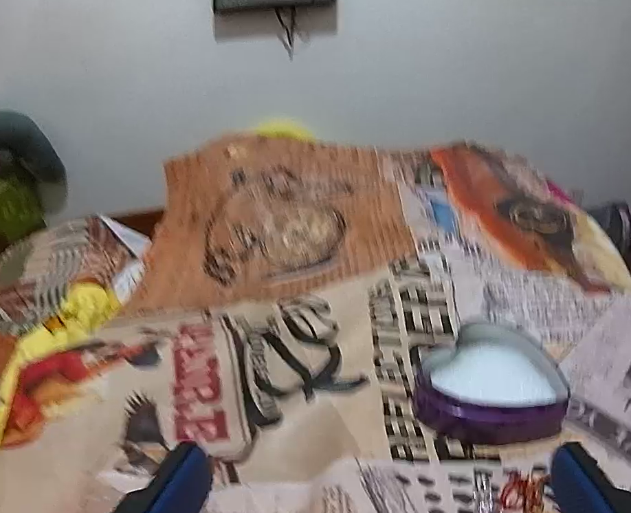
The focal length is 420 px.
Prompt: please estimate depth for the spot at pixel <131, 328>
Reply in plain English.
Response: The camera is 17.5 inches from the spot at pixel <131, 328>.

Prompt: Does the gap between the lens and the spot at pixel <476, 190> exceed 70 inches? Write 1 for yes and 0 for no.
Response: 0

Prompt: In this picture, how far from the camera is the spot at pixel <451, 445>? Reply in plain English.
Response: Roughly 8.9 inches.

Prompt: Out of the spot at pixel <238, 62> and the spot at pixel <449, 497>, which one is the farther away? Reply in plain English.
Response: The spot at pixel <238, 62> is the more distant one.

